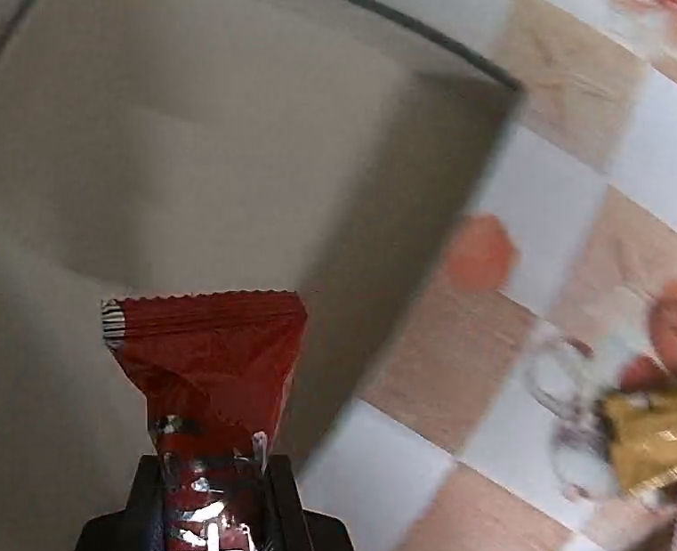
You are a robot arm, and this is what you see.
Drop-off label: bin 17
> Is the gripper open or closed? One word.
Closed
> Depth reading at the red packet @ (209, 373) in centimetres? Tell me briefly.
The red packet @ (209, 373) lies at roughly 10.3 centimetres from the camera.
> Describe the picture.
A black gripper holds a shiny red packet over an open greyish box on a checkered, fruit-patterned cloth, with a gold wrapped item off to the right.
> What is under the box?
a checkered tablecloth
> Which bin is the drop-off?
bin 17
